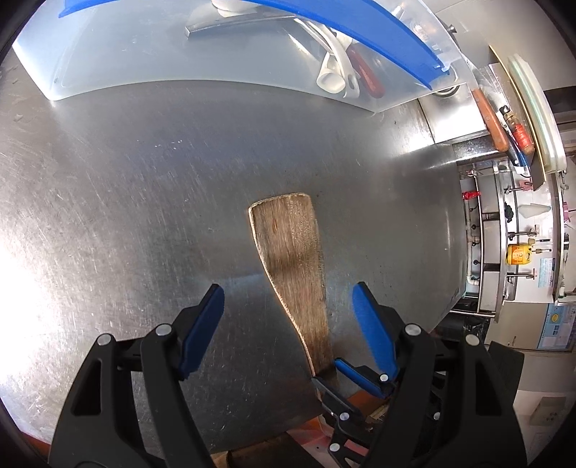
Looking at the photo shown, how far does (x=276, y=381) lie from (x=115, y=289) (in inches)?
5.89

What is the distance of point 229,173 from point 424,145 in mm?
343

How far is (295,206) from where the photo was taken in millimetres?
180

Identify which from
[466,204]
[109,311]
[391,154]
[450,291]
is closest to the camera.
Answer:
[109,311]

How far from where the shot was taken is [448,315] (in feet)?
5.510

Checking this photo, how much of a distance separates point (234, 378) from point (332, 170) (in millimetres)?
205

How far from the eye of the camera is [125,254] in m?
0.118

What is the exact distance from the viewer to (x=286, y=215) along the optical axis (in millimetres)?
175

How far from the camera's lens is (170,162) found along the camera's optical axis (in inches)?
5.36

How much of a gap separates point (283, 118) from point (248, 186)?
0.075 m

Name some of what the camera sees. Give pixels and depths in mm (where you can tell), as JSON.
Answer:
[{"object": "steel table", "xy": [126, 179], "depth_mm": 120}, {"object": "worn wooden spatula", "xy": [291, 252], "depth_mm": 177}, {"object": "clear plastic bin", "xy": [179, 54]}]

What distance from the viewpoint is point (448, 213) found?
1.138 ft

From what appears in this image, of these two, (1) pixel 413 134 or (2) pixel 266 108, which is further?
(1) pixel 413 134

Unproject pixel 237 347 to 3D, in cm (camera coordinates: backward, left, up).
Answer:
(-15.0, 3.9, -8.9)

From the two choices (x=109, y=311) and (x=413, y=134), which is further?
(x=413, y=134)

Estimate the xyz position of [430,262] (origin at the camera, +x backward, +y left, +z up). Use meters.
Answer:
(-0.297, -0.225, -0.048)

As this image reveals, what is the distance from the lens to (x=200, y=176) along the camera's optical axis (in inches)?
5.77

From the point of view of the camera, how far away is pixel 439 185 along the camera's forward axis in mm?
333
